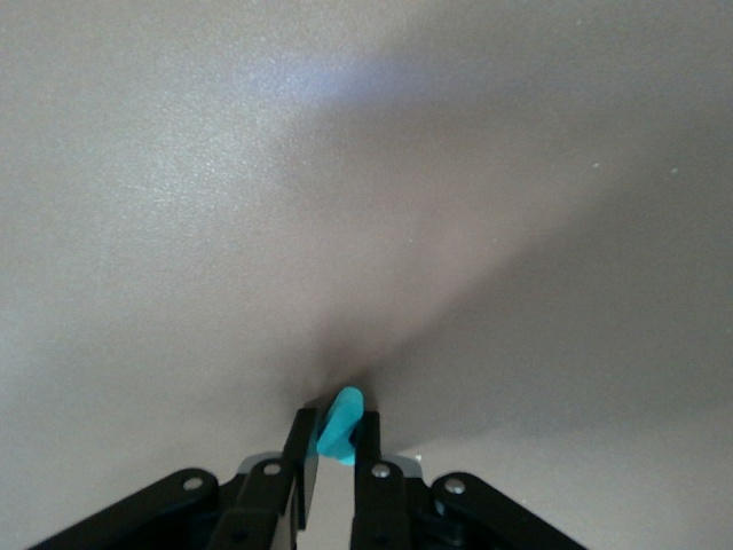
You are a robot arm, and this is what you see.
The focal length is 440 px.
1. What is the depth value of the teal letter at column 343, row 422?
Roughly 5.7 inches.
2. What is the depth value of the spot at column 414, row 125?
Roughly 4.9 inches.
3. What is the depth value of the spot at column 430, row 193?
Roughly 5.1 inches.
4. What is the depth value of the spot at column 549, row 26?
Roughly 4.4 inches.
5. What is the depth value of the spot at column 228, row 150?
Roughly 5.1 inches.
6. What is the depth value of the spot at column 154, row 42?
Roughly 4.8 inches.
